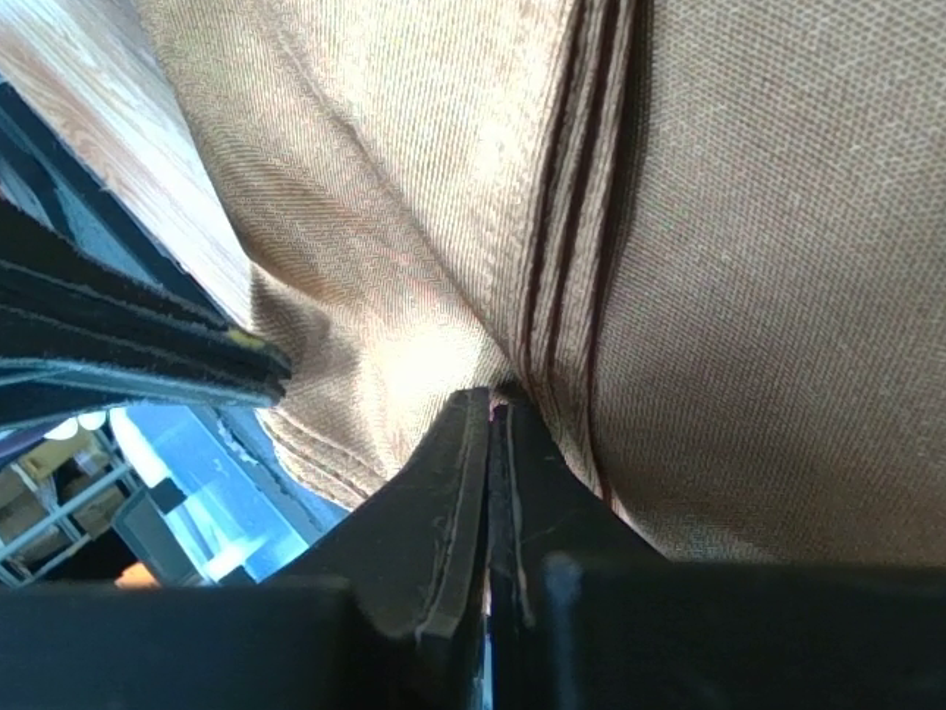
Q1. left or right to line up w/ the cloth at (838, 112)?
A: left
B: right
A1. B

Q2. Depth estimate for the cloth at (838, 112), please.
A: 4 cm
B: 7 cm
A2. B

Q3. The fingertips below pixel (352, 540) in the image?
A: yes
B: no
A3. B

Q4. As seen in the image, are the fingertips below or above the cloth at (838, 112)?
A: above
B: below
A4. B

